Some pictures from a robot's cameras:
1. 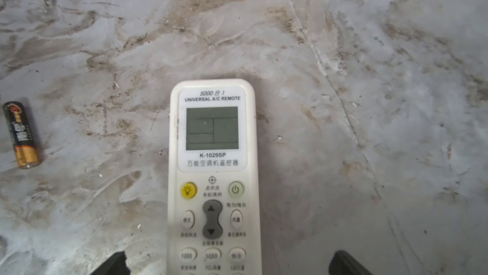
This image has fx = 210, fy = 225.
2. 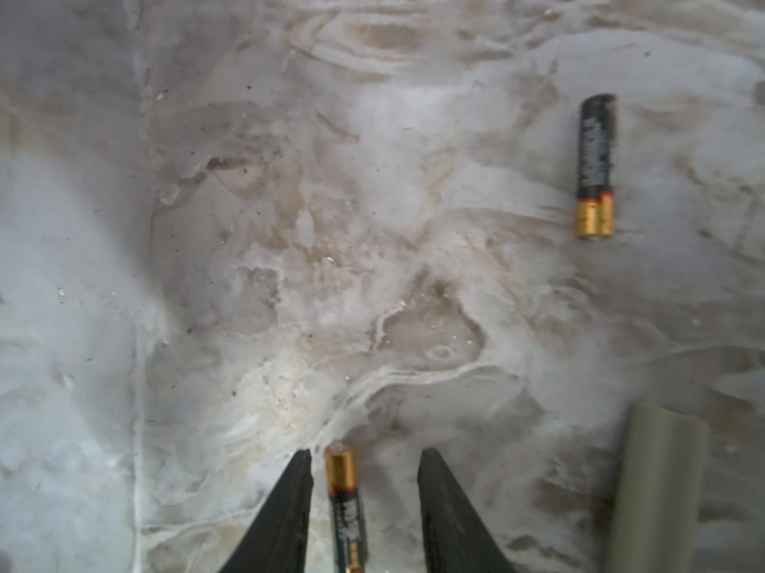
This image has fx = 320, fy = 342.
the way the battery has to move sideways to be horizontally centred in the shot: left.
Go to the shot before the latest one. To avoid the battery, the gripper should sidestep right.
